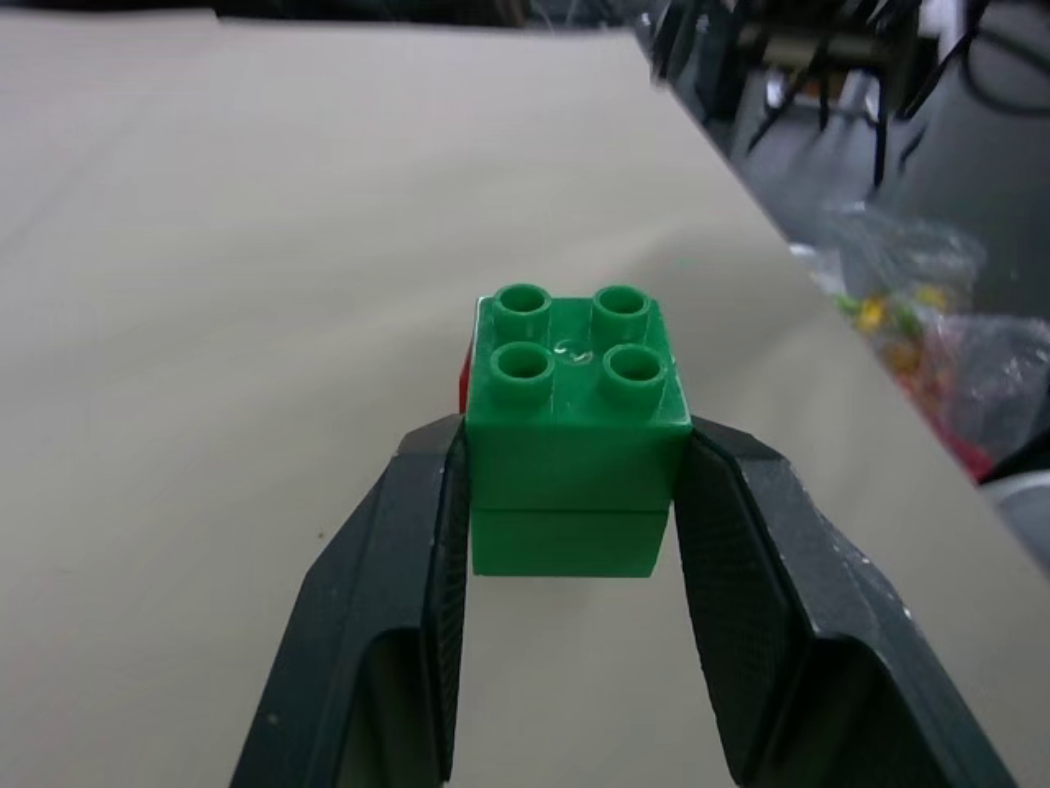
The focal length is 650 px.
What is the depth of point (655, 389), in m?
0.094
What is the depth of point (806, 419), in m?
0.259
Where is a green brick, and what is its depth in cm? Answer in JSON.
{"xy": [578, 411], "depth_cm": 9.5}
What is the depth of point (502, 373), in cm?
9.5
